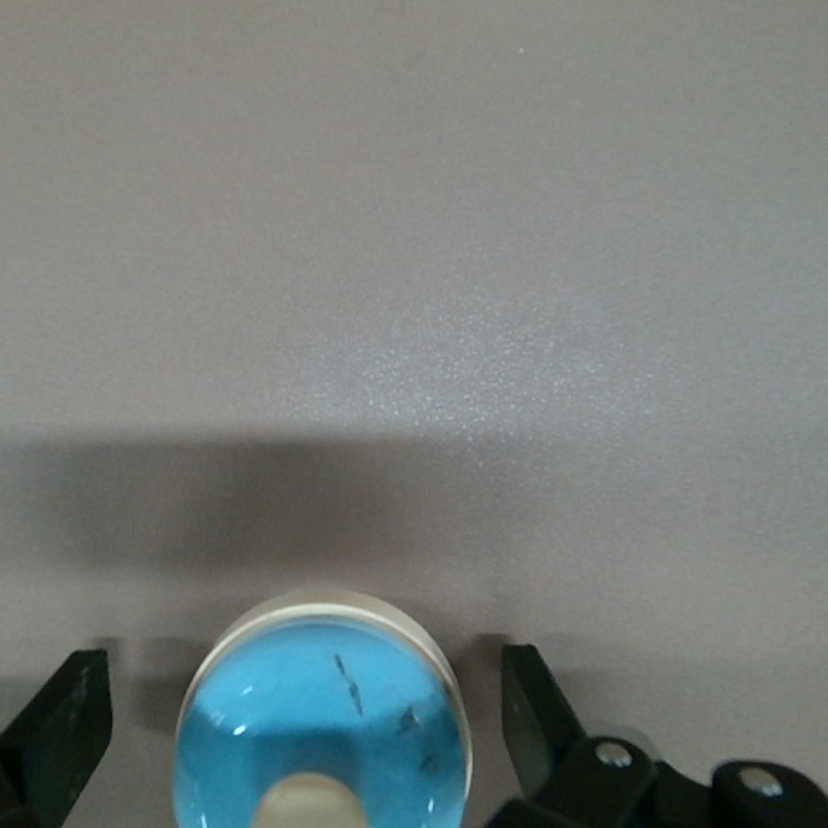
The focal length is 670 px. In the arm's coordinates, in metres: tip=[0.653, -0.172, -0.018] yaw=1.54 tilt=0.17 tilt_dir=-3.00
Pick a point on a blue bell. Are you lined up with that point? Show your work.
Blue bell: at (321, 733)
Spot straight below the gripper: (305, 659)
Gap right in the picture: about 0.007 m
Gap up in the picture: about 0.001 m
Picture right, in the arm's axes = (cos(yaw), sin(yaw)) = (cos(1.54), sin(1.54)) = (0.031, 1.000)
Picture up, in the arm's axes = (-sin(yaw), cos(yaw)) = (-1.000, 0.031)
Move = gap right * picture right + gap up * picture up = 0.007 * (0.031, 1.000) + 0.001 * (-1.000, 0.031) = (-0.001, 0.007) m
Target = tip + move = (0.653, -0.172) + (-0.001, 0.007) = (0.652, -0.165) m
Distance to move = sqrt((-0.001)^2 + 0.007^2) = 0.007 m
Lined up (within 0.02 m)? 0.007 < 0.02, so yes
